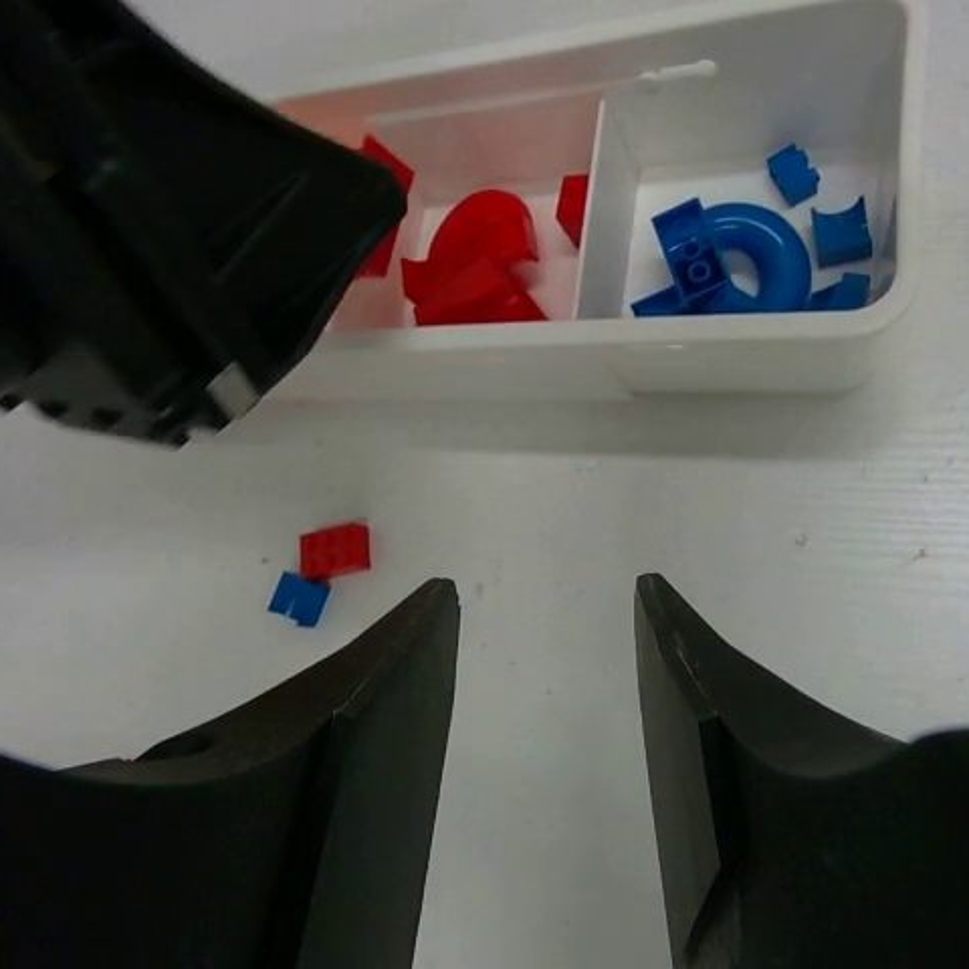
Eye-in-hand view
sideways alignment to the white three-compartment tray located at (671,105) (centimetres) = right by 3.6
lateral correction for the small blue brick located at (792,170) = right
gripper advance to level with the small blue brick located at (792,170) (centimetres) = 15.3
